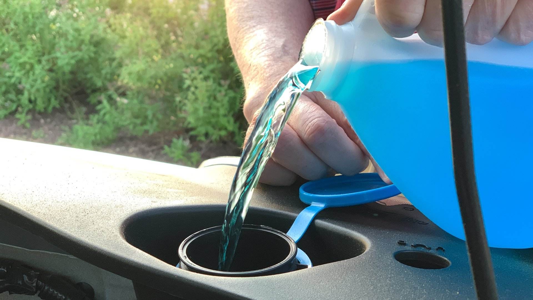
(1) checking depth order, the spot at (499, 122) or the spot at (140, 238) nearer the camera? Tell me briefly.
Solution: Looks like the spot at (499, 122).
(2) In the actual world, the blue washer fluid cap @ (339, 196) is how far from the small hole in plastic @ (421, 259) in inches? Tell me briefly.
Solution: Around 2.8 in, point to point.
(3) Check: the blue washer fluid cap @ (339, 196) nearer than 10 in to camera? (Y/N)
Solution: N
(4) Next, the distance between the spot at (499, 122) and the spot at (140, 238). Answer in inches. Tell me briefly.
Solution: Roughly 7.6 in in a straight line.
